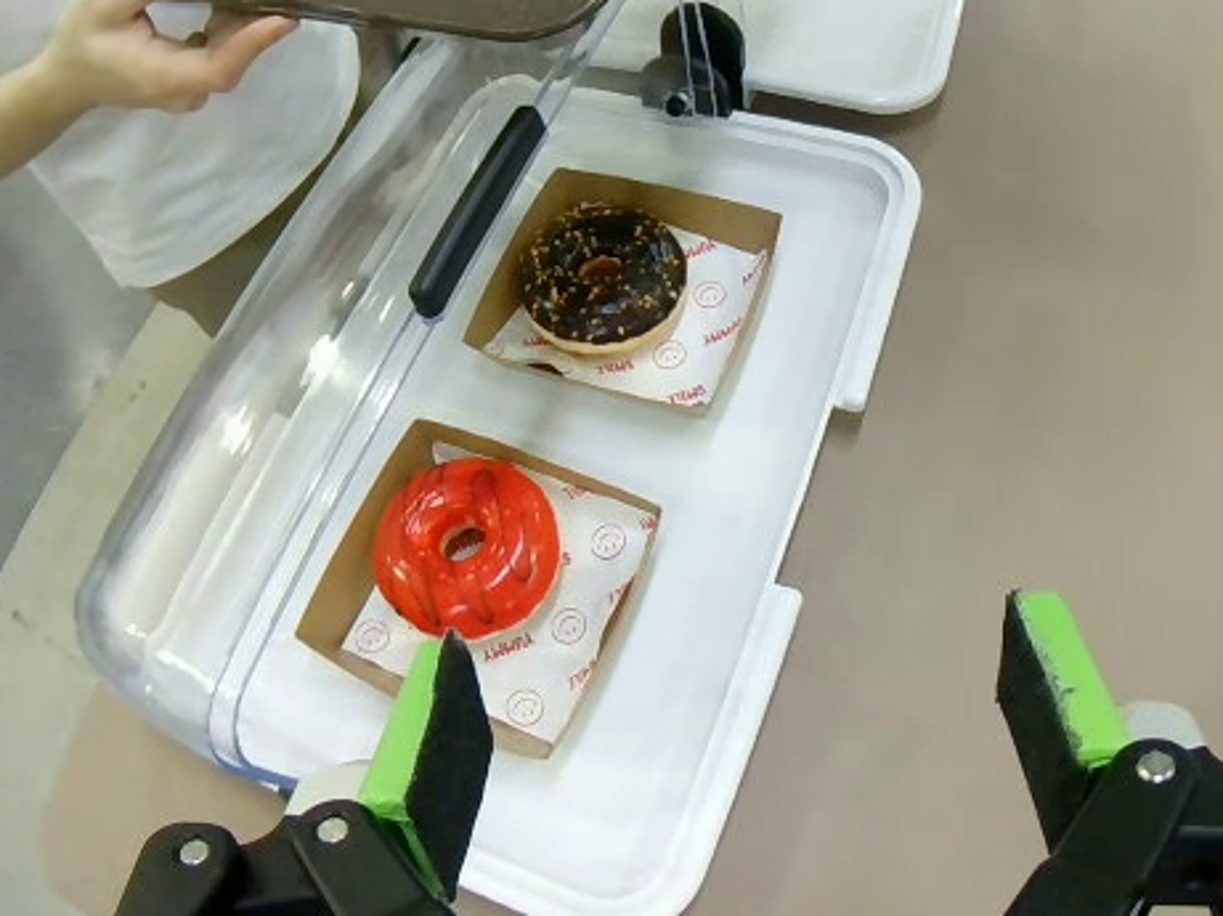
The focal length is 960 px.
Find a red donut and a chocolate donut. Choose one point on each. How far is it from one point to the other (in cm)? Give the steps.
Red donut: pixel (481, 593), depth ≈ 43.0 cm
Chocolate donut: pixel (606, 269), depth ≈ 52.5 cm
Difference in the image plane ≈ 16.6 cm
Depth difference = 52.5 − 43.0 = 9.5 cm
Distance = √(difference in the image plane² + depth difference²) = √(16.6² + 9.5²) = 19.1 cm
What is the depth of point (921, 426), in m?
0.491
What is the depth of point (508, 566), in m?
0.436
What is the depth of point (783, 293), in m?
0.532
